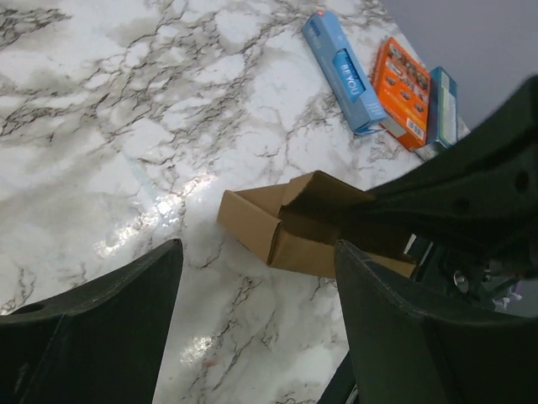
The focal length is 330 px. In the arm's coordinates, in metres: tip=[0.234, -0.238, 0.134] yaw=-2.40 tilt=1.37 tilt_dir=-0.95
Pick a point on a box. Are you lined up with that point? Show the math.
Box: at (348, 80)
Going straight down, the gripper lands at: (179, 294)
Error right in the image: about 0.172 m
Error up in the image: about 0.280 m
Image right, in the arm's axes = (cos(yaw), sin(yaw)) = (cos(-2.40), sin(-2.40)) = (-0.737, -0.675)
Image up, in the arm's axes = (-sin(yaw), cos(yaw)) = (0.675, -0.737)
Move = error right * image right + error up * image up = 0.172 * (-0.737, -0.675) + 0.280 * (0.675, -0.737) = (0.062, -0.322) m
Target = tip + move = (0.234, -0.238) + (0.062, -0.322) = (0.296, -0.560) m
Distance to move = sqrt(0.062^2 + (-0.322)^2) = 0.328 m
Lined up (within 0.02 m)? 0.328 >= 0.02, so no
